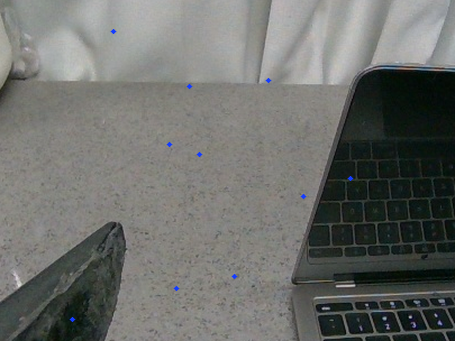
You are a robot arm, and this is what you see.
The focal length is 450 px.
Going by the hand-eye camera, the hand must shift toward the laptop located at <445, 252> down.
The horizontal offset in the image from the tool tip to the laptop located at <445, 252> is 4.8 inches right.
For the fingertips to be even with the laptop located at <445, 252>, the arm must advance 6.6 inches.
